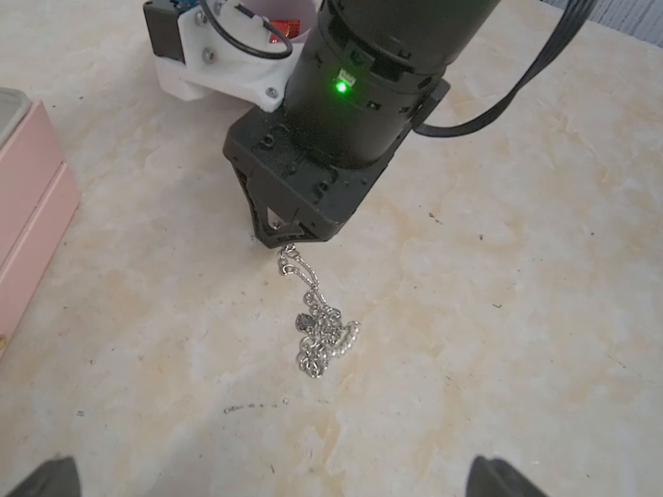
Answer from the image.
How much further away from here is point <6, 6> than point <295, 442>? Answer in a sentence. Subtracting the depth of point <295, 442> from that of point <6, 6> gives 146 mm.
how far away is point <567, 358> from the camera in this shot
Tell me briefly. The distance from the camera to point <567, 358> is 284 mm.
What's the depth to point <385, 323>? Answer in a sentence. As far as I can tell, point <385, 323> is 268 mm from the camera.
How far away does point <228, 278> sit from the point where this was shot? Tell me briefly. Point <228, 278> lies at roughly 260 mm from the camera.
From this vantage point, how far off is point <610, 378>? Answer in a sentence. In this image, the depth of point <610, 378> is roughly 283 mm.
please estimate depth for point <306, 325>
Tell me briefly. The camera is separated from point <306, 325> by 255 mm.
